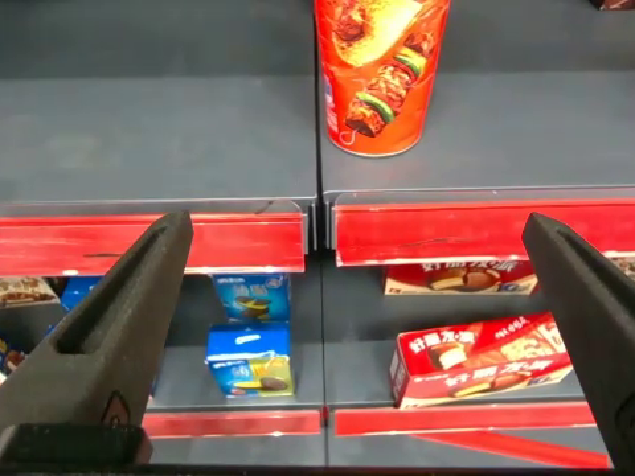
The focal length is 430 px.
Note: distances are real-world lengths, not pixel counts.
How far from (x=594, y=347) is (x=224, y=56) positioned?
14.70 inches

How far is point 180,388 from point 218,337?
13.0 cm

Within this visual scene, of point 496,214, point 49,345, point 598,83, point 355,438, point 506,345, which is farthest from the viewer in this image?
point 355,438

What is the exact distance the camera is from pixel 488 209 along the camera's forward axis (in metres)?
0.27

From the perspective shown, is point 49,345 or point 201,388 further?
point 201,388

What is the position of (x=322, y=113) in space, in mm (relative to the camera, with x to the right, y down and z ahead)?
(4, -95, 329)

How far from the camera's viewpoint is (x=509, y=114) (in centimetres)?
31.8

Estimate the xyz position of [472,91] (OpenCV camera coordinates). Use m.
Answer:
(0.122, -0.115, 0.337)

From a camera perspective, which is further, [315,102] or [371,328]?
[371,328]

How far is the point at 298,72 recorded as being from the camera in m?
0.36

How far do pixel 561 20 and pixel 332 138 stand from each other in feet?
0.90

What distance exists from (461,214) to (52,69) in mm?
358

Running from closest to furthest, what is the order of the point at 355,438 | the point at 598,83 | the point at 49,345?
the point at 49,345 < the point at 598,83 < the point at 355,438

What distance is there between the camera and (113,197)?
0.29m

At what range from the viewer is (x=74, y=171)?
303 millimetres

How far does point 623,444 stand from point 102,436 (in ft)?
0.30

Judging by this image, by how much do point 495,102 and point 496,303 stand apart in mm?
420

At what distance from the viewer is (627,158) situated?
286 mm

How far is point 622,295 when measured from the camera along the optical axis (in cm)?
8.9

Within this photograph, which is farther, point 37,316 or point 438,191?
point 37,316

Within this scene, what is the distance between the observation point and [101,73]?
14.64 inches

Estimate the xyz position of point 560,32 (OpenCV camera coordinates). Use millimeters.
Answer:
(220, -187, 386)

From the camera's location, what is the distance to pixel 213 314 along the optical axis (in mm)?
646
